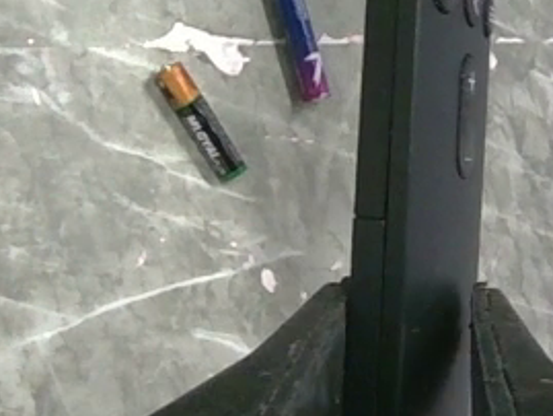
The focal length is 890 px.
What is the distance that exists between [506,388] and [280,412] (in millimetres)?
24

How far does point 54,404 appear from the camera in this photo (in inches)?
11.27

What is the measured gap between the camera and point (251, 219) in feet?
1.053

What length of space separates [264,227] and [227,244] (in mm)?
15

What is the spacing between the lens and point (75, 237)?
0.957 ft

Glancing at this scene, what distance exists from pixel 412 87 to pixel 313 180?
0.210 metres

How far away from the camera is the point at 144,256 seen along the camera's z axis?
30.2cm

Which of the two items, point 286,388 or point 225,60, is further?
point 225,60

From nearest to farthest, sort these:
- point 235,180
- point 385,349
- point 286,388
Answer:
point 286,388 → point 385,349 → point 235,180

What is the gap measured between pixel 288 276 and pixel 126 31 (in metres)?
0.100

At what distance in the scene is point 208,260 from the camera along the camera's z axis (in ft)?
1.024

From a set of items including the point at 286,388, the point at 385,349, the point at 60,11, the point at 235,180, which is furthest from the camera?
the point at 235,180

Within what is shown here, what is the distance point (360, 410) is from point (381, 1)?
5.8 cm

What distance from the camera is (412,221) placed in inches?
4.94

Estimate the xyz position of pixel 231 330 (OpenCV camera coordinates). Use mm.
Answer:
(-14, 42, 315)

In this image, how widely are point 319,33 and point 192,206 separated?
0.273 feet

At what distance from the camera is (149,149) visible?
304 millimetres

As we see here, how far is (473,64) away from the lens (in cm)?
13.9

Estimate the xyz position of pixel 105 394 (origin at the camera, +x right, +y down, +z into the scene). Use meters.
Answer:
(-0.051, 0.058, 0.294)

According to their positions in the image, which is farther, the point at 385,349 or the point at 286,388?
the point at 385,349

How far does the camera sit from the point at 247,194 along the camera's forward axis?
32.0 cm

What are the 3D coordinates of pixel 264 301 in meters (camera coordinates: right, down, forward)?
(-0.003, 0.033, 0.321)
